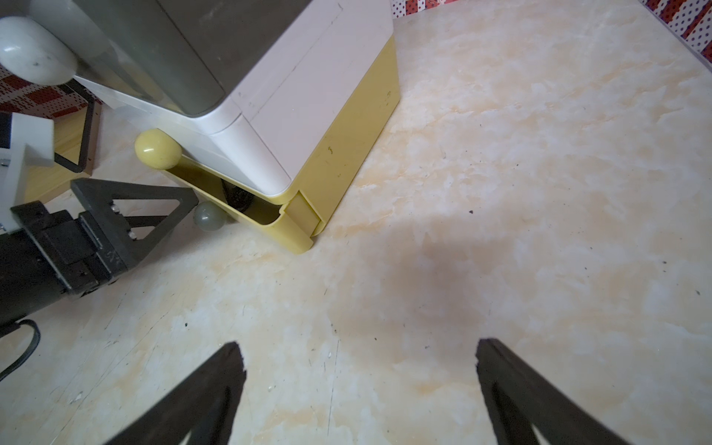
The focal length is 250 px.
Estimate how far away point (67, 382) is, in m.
0.247
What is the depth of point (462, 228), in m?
0.220
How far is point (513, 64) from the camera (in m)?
0.287
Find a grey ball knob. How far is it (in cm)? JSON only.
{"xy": [208, 217], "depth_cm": 25.1}
